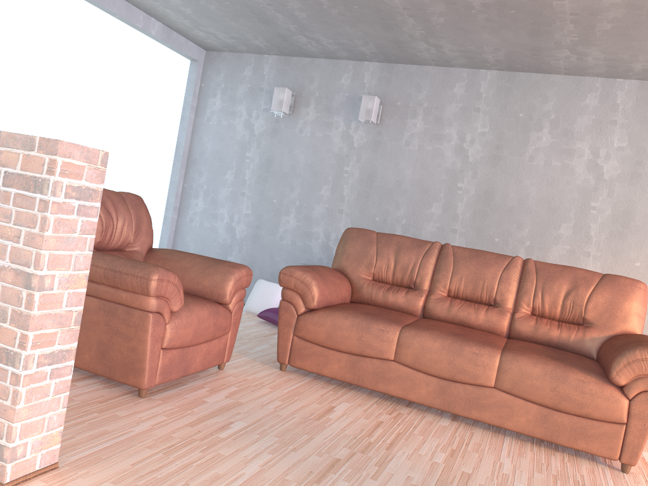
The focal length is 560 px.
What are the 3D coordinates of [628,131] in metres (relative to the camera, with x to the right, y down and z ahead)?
(2.36, -0.86, 4.35)

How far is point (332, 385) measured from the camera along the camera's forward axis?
11.1ft

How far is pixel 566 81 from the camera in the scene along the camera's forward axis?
4.53 m

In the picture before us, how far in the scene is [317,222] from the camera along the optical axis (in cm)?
528

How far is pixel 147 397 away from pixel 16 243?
3.93ft

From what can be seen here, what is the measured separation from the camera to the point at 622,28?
11.4ft

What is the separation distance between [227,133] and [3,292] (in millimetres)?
4162

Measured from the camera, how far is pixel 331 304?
3.63 m

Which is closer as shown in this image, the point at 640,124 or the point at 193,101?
the point at 640,124

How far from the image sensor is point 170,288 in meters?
2.60

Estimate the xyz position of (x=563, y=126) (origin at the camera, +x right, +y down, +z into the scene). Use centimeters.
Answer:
(193, -94, 452)

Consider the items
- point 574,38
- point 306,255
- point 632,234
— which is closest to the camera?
point 574,38

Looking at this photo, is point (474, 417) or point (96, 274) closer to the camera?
point (96, 274)

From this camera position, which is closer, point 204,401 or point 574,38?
point 204,401

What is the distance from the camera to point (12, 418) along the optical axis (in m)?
1.67

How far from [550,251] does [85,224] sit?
378cm

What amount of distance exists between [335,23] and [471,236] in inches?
81.2

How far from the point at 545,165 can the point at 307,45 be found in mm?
2291

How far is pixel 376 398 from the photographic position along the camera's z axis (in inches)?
129

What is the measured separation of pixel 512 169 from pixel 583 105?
2.39ft

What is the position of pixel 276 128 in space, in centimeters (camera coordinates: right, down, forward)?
(-46, -111, 546)

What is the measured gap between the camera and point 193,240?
18.9 feet

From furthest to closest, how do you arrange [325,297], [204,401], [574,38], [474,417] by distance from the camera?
[574,38] > [325,297] > [474,417] > [204,401]
